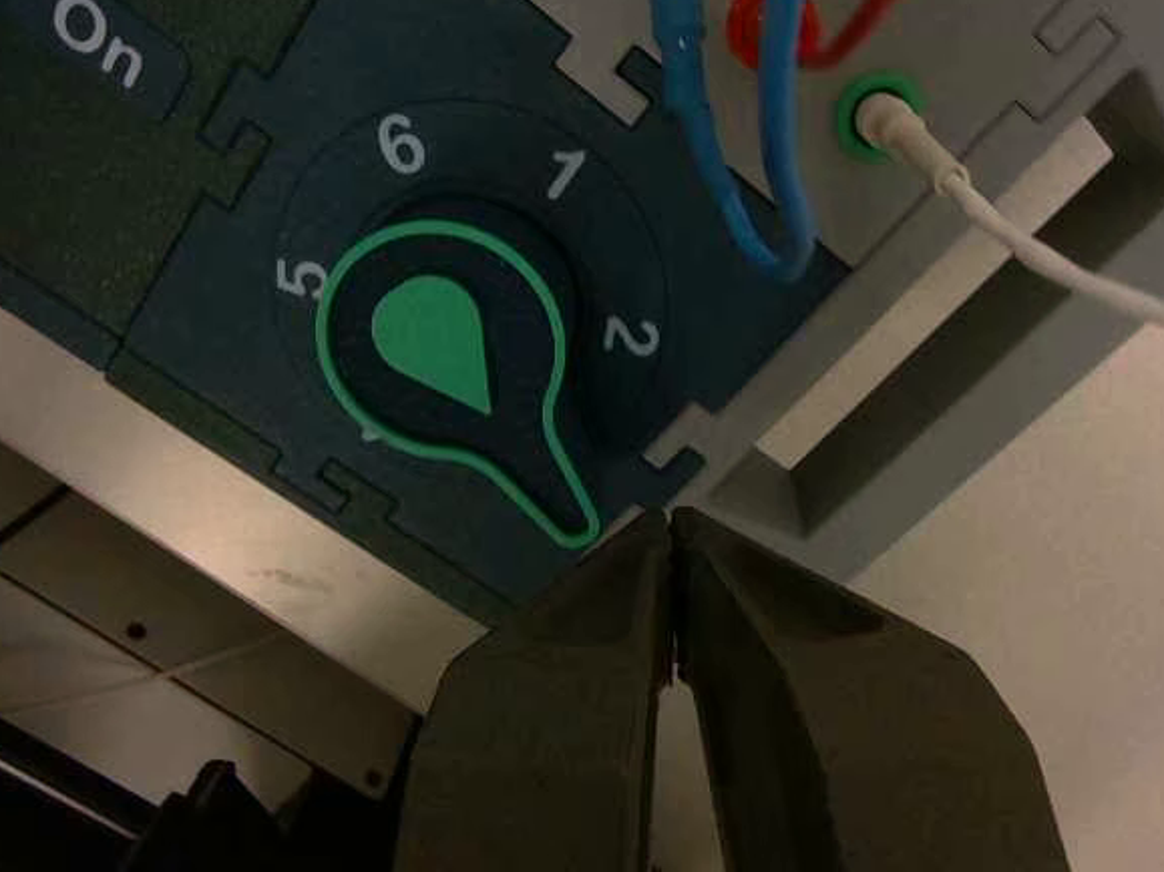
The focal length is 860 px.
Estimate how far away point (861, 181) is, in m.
0.145
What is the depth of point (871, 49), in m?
0.137
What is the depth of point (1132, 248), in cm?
14.7
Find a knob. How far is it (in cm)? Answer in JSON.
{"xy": [443, 360], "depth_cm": 14.1}
